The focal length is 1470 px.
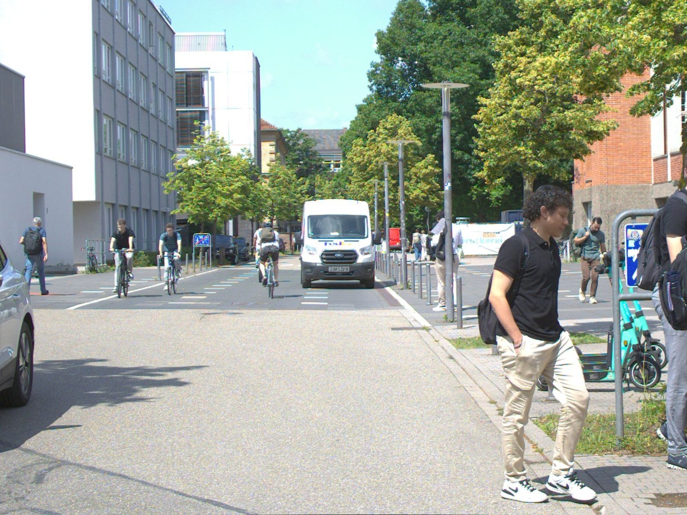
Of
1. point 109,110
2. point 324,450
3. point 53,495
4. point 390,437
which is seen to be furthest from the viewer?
point 109,110

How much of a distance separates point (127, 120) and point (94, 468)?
66332 millimetres

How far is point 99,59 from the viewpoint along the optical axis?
6819 cm

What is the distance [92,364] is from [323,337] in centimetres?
488

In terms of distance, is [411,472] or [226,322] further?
[226,322]

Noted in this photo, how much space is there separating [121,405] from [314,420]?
1.96 metres

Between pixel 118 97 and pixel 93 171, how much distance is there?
523cm

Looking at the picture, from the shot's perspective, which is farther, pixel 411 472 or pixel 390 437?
pixel 390 437

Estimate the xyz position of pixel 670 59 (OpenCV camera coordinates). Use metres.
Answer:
(2.09, -1.26, 9.36)

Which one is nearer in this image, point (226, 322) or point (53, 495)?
point (53, 495)

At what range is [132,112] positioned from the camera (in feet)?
252

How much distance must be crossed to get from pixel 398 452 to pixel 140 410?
10.3 ft

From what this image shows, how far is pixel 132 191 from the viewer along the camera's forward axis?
250 ft

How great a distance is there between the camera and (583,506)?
818 centimetres

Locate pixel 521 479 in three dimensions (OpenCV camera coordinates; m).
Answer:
(0.98, 1.21, 8.08)

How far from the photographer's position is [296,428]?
11440 millimetres

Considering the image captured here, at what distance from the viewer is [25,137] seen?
59.0 m

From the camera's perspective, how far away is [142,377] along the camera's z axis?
1519 cm

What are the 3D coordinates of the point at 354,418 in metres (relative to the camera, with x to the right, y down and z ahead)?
(0.08, 1.31, 12.08)

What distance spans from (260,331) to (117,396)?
27.7ft

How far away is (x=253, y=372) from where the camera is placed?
15.7 m

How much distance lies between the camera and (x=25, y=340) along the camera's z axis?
12030 millimetres

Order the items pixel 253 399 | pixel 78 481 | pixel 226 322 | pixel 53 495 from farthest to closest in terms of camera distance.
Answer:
pixel 226 322, pixel 253 399, pixel 78 481, pixel 53 495
